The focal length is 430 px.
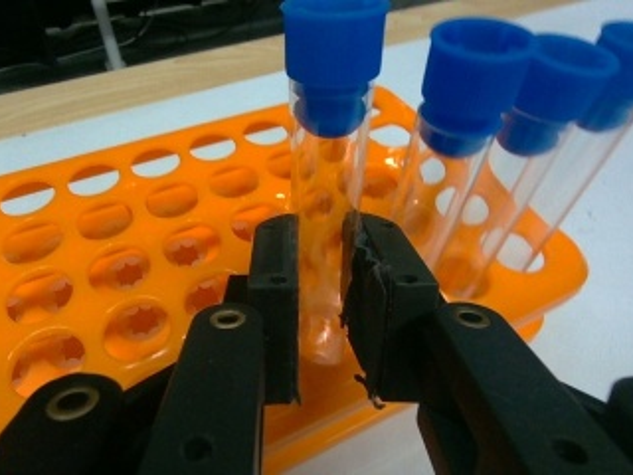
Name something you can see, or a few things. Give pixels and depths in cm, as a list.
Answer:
- blue-capped tube [329, 149]: 6.7 cm
- orange rack [62, 297]: 12.0 cm

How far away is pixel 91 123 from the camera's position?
9.83 inches

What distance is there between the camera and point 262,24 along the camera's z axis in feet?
5.935

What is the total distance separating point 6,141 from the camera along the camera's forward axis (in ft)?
0.768

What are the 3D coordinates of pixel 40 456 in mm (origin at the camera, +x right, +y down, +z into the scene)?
(-32, 26, 47)

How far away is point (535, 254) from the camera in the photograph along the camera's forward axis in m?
0.134

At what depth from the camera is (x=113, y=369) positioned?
103 millimetres

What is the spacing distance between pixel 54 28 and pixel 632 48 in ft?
6.764

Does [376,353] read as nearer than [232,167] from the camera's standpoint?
Yes

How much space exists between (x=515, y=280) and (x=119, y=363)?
0.113m

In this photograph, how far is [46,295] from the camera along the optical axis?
0.118 m

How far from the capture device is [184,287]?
0.120 meters

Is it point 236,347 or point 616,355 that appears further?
point 616,355

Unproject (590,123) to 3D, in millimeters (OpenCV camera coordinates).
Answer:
(62, -26, 102)

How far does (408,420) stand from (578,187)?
89 millimetres

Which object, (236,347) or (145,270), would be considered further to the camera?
(145,270)

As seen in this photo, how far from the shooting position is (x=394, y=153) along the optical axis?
0.168m

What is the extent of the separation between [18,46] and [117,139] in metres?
1.447
